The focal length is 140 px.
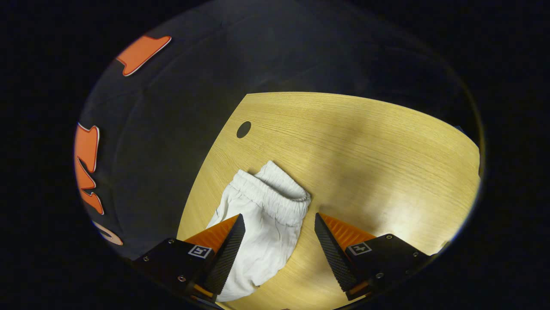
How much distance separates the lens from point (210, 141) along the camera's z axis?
45.7 cm

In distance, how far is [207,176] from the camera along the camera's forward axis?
1.309 feet

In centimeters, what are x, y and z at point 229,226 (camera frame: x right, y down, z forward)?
(-4.4, 7.3, 11.1)

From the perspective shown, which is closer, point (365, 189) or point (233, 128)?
point (365, 189)

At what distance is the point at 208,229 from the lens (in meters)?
0.10

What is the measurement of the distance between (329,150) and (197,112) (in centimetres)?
41.3

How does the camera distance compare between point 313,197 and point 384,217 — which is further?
point 313,197

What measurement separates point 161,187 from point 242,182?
0.38 metres

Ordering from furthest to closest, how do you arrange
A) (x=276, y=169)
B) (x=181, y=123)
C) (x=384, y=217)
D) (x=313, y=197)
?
(x=181, y=123), (x=276, y=169), (x=313, y=197), (x=384, y=217)

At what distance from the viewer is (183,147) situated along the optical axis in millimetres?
388

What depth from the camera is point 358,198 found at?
147 mm

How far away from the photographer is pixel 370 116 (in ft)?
0.57

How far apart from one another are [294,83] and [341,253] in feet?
2.00

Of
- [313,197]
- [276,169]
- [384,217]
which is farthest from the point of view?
[276,169]

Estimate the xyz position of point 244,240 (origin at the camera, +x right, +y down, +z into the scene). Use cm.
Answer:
(-5.8, 17.0, 20.8)

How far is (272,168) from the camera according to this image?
0.743ft

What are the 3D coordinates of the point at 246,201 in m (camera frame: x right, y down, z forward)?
(-0.053, 0.088, 0.232)

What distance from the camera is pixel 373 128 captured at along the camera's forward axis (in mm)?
166

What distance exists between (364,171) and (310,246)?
5.42 inches

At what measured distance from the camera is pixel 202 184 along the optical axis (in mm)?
400

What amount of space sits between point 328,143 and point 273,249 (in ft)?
0.67

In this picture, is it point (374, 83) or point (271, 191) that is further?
point (374, 83)

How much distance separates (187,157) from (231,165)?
21.5cm
